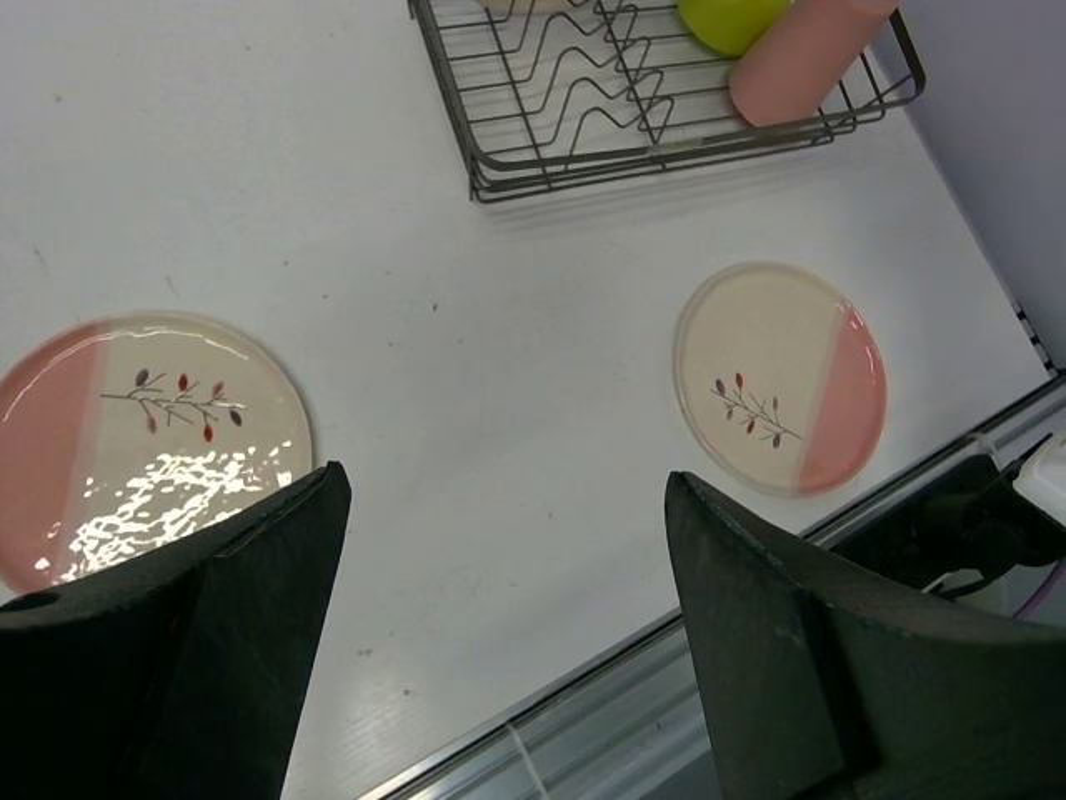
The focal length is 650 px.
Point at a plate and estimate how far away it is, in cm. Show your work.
Location: (778, 370)
Edge pixels: (780, 264), (780, 492)
Apparent size = 492 - 264 = 228 px
True size ≈ 21.1 cm
Depth = focal length · true size / apparent size = 650 · 21.1 / 228 = 60.2 cm
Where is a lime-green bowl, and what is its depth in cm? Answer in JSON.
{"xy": [727, 25], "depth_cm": 59.1}
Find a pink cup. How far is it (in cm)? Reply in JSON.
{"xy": [790, 70], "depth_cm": 54.8}
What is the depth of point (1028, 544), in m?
0.457
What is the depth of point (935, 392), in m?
0.625
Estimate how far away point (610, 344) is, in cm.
54.8
